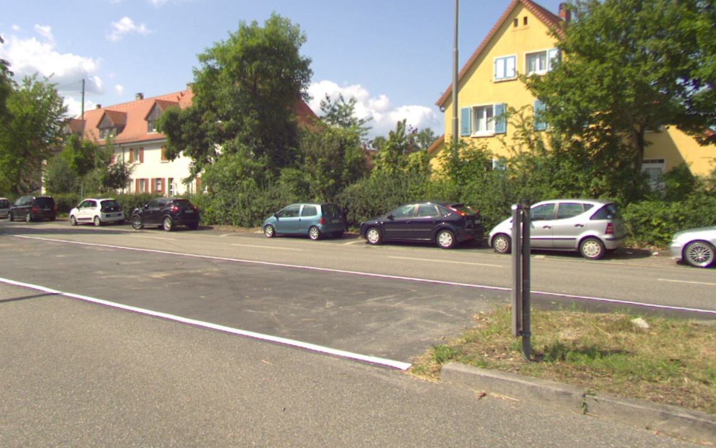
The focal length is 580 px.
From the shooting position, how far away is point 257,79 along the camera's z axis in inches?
1065

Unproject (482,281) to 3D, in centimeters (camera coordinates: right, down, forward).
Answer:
(216, 97, 1066)

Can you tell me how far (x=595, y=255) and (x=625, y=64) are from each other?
18.2ft

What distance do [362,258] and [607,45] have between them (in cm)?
932

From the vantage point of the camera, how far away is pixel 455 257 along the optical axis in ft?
54.6

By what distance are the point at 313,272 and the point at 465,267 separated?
12.0 feet

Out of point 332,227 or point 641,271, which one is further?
point 332,227

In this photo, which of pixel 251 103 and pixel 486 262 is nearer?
pixel 486 262

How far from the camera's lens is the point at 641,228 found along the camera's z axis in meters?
18.0

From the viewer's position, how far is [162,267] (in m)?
11.5

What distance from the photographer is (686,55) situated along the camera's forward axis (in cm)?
1690

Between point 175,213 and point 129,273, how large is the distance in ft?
55.3

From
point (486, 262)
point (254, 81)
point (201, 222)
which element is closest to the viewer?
point (486, 262)

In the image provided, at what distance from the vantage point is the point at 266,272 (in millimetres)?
11091

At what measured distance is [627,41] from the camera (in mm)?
18347

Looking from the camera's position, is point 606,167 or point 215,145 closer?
point 606,167

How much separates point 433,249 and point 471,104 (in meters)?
13.4

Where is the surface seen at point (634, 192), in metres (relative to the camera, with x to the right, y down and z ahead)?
(8.40, -0.99, 18.93)

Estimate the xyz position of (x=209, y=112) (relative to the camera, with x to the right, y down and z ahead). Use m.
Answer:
(-8.05, -5.85, 30.11)

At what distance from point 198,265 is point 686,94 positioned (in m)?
14.3

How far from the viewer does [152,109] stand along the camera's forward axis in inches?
1968

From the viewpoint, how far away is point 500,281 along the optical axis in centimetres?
1088

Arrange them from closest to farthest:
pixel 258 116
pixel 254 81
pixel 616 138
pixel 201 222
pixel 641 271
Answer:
pixel 641 271, pixel 616 138, pixel 258 116, pixel 254 81, pixel 201 222
